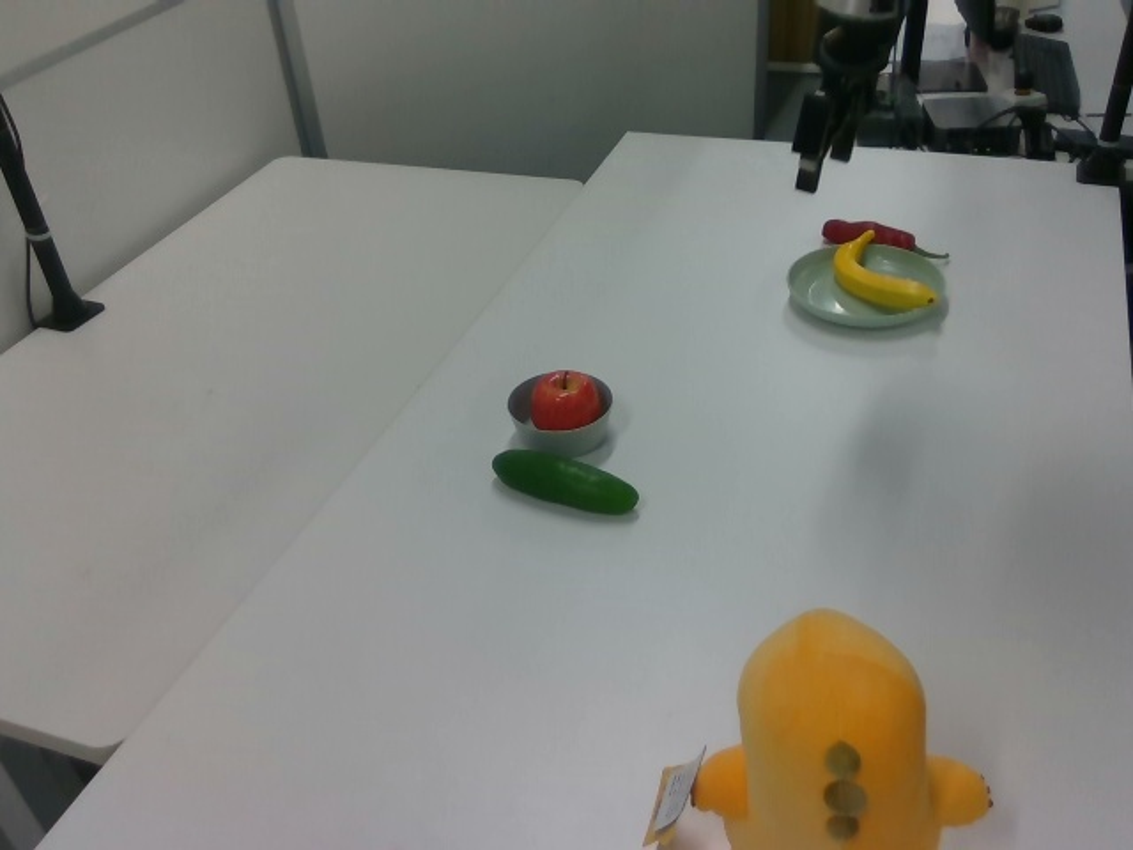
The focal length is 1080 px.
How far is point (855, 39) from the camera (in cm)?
99.9
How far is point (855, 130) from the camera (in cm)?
112.5
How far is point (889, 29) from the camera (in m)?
1.003
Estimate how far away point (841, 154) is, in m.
1.147
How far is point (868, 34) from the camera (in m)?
0.995
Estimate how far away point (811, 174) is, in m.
1.068
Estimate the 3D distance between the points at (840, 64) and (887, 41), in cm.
4.7
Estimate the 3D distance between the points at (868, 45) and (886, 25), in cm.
3.0
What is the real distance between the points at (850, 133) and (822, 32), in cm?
14.0
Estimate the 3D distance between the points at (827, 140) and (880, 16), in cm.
12.1
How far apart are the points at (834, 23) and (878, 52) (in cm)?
4.9
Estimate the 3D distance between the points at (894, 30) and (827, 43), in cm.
6.2
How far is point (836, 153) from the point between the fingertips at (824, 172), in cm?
4.4
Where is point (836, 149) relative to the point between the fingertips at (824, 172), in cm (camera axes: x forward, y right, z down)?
2.6, 1.9, -3.1
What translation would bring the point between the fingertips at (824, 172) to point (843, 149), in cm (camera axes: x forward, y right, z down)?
2.2, 2.6, -2.9
